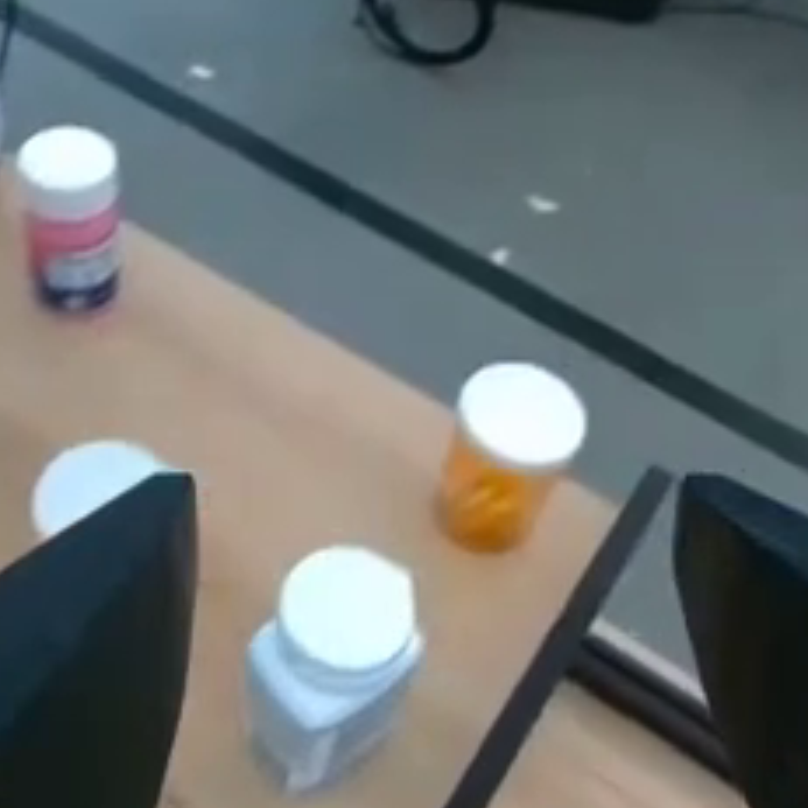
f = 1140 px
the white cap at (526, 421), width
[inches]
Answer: ~2 inches
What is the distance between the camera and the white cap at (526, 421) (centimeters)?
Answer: ~40 centimeters
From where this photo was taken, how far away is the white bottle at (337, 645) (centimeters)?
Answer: ~32 centimeters
